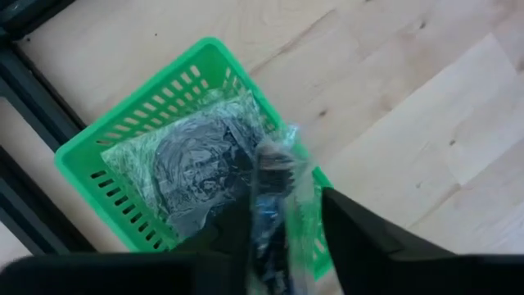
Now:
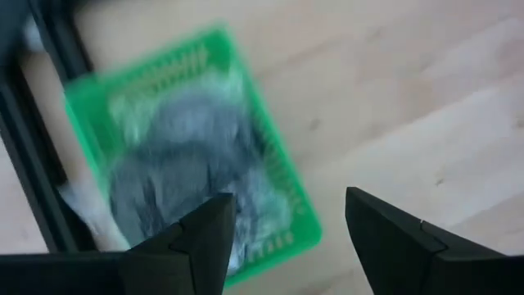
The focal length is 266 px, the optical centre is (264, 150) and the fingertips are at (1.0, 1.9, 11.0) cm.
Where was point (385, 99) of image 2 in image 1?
[388, 70]
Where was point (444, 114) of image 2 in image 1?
[447, 73]
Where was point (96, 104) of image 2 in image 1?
[91, 156]
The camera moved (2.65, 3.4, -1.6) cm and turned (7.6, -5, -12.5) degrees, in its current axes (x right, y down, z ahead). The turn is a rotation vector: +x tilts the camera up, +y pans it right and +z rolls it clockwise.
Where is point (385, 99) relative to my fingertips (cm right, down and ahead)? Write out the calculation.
Match in image 1: (388, 70)
Lens distortion: small
Without the rotation = (388, 70) rotated by (-7.6, 5, 12.5) degrees = (425, 136)
Parallax in x = 425 - 385 = 40 px
Pixels from centre = 425 - 264 = 161 px
Depth = (focal length * move right - pixels from centre * move ahead) / parallax = (266 * 2.65 - 161 * (-1.6)) / 40 = (704.9 - (-257.6)) / 40 = 962.5 / 40 = 24.1 cm
Right of the camera ~ 11.1 cm
Down from the camera ~ -4.7 cm
From the fingertips = (right, down, depth) - fingertips = (11.1, -4.7, 24.1) - (1.0, 1.9, 11.0) = (10.1, -6.6, 13.1) cm
Between the fingers? no
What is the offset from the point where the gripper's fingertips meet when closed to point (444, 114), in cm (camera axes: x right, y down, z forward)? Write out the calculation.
Match in image 1: (447, 73)
Lens distortion: small
Without the rotation = (447, 73) rotated by (-7.6, 5, 12.5) degrees = (489, 151)
Parallax in x = 489 - 444 = 45 px
Pixels from centre = 489 - 264 = 225 px
Depth = (focal length * move right - pixels from centre * move ahead) / parallax = (266 * 2.65 - 225 * (-1.6)) / 45 = (704.9 - (-360)) / 45 = 1064.9 / 45 = 23.7 cm
Right of the camera ~ 16.3 cm
Down from the camera ~ -3.3 cm
From the fingertips = (right, down, depth) - fingertips = (16.3, -3.3, 23.7) - (1.0, 1.9, 11.0) = (15.3, -5.2, 12.7) cm
Between the fingers? no
